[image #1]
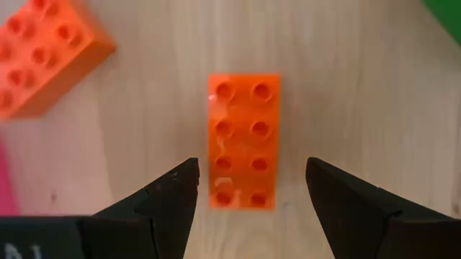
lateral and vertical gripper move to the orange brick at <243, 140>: 0.5 cm left and 1.7 cm up
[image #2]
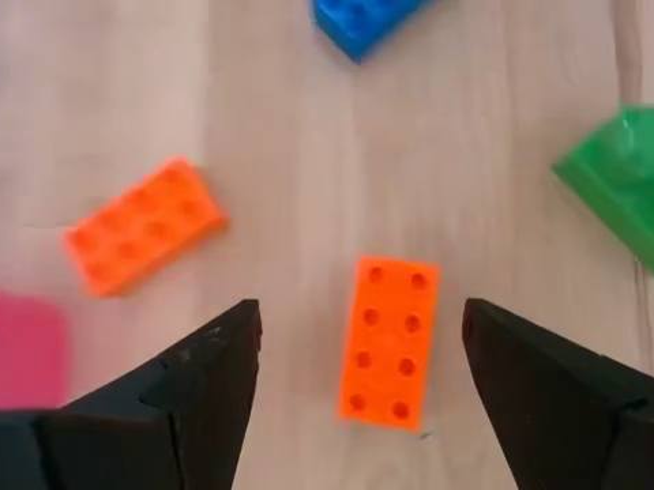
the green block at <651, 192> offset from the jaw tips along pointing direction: 6.1 cm
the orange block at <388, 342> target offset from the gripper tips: 1.6 cm right, 3.5 cm down and 4.9 cm forward
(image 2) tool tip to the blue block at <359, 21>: 14.0 cm
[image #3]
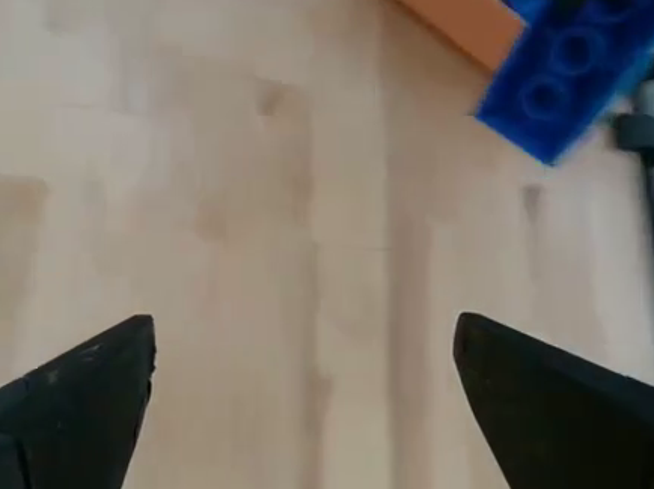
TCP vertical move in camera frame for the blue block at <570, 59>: Up
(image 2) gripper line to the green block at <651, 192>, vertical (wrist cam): 2.1 cm up
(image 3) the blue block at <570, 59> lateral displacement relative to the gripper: 7.9 cm right
